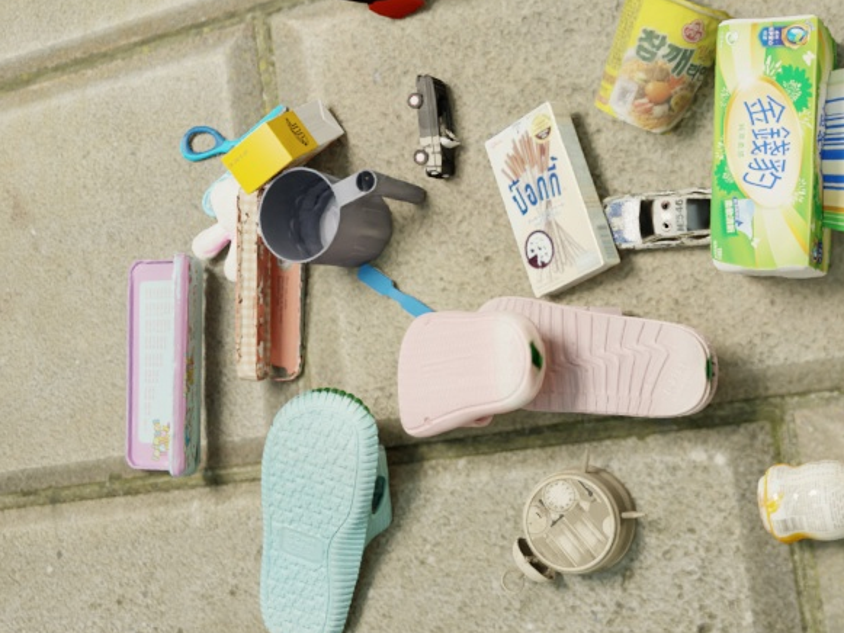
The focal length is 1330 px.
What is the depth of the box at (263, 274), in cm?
124.3
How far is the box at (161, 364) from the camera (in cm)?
130.2
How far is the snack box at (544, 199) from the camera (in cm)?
114.1
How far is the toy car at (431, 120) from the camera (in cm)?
119.5
